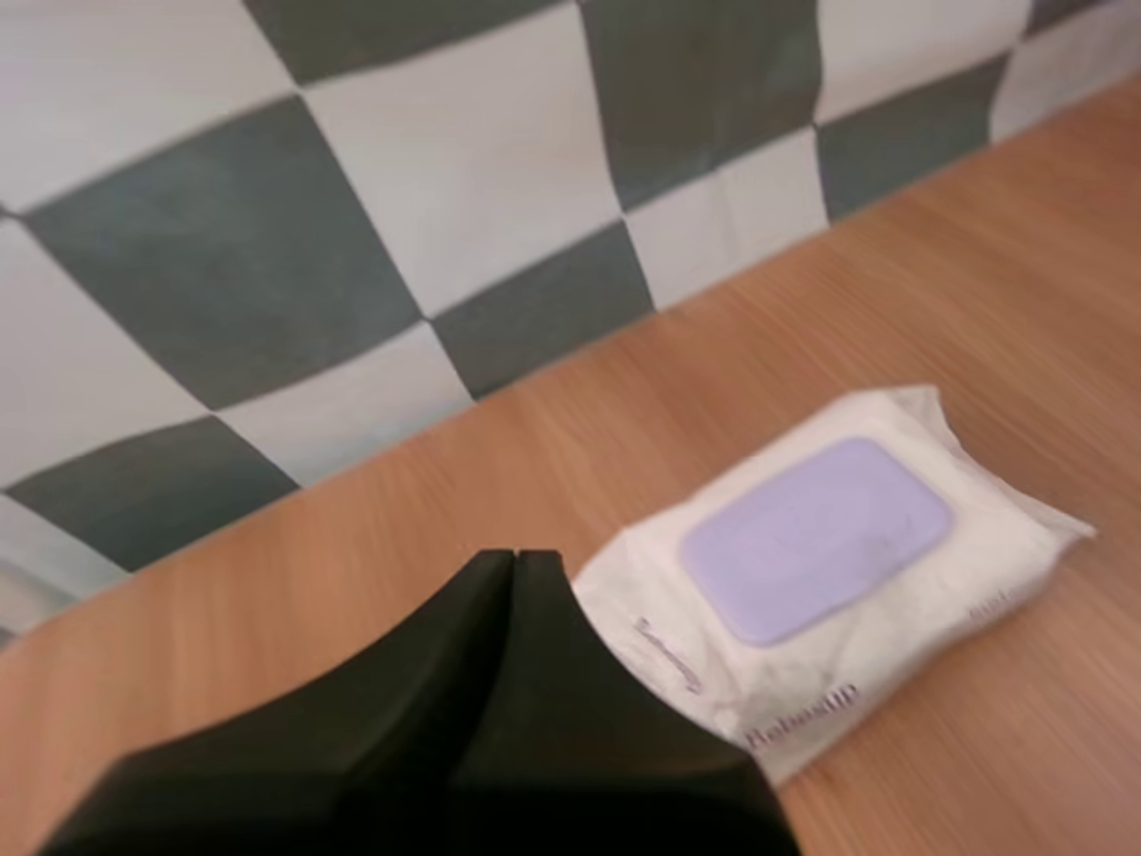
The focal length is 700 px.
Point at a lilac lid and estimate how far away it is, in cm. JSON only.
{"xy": [822, 534], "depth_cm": 33.4}
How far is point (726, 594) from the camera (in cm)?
33.5
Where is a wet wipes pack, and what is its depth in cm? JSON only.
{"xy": [787, 596], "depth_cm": 32.2}
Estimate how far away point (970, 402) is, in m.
0.442
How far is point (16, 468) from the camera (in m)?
0.460
